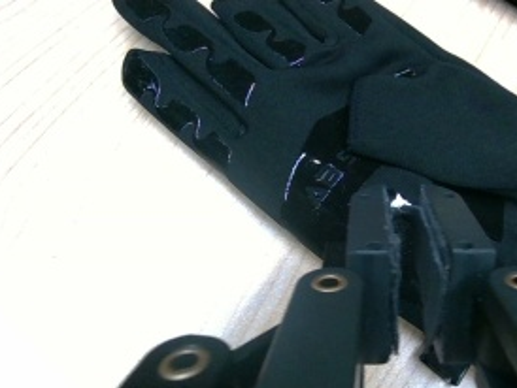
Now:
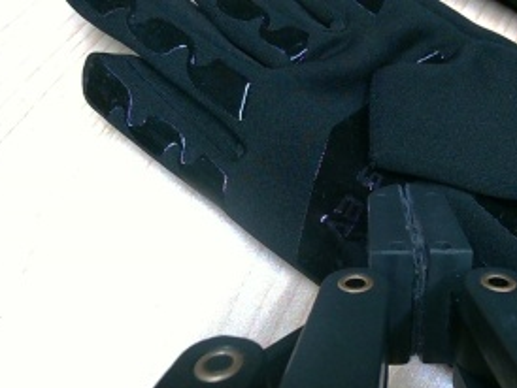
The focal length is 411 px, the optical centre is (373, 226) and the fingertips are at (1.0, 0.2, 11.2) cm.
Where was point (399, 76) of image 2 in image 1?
[376, 85]
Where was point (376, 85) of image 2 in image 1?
[357, 90]
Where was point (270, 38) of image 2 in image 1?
[275, 47]
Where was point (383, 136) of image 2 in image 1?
[360, 128]
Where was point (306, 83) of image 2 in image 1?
[301, 83]
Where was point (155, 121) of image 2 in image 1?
[177, 104]
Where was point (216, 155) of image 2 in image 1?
[223, 132]
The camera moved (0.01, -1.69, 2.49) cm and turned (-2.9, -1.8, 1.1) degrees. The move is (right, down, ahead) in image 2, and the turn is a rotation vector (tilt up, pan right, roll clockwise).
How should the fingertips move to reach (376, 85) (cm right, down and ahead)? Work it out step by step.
Same point in image 1: (357, 90)
Lens distortion: small, but the point shifts too little to triangulate reliably
Estimated depth ≈ 14.4 cm
Right of the camera = (x - centre x) × depth / focal length = (376 - 373) × 14.4 / 411 = 0.1 cm
Down from the camera = (y - centre y) × depth / focal length = (85 - 226) × 14.4 / 411 = -4.9 cm
From the fingertips = (right, down, depth) - fingertips = (0.1, -4.9, 14.4) - (1.0, 0.2, 11.2) = (-0.9, -5.1, 3.2) cm
Between the fingers? no
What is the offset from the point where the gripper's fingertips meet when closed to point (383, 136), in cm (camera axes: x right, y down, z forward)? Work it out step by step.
Same point in image 1: (360, 128)
Lens distortion: small
Corrected for the turn = (360, 128) rotated by (2.9, 1.8, -1.1) degrees = (371, 106)
Shift in y = 106 - 136 = -30 px
Pixels from centre = 106 - 226 = -120 px
Depth = (focal length × move down - pixels from centre × move ahead) / shift = (411 × (-1.69) - (-120) × 2.49) / (-30) = (-694.59 - (-298.8)) / (-30) = -395.79 / (-30) = 13.2 cm
Right of the camera = (x - centre x) × depth / focal length = (383 - 373) × 13.2 / 411 = 0.3 cm
Down from the camera = (y - centre y) × depth / focal length = (136 - 226) × 13.2 / 411 = -2.9 cm
From the fingertips = (right, down, depth) - fingertips = (0.3, -2.9, 13.2) - (1.0, 0.2, 11.2) = (-0.7, -3.1, 2.0) cm
Between the fingers? no
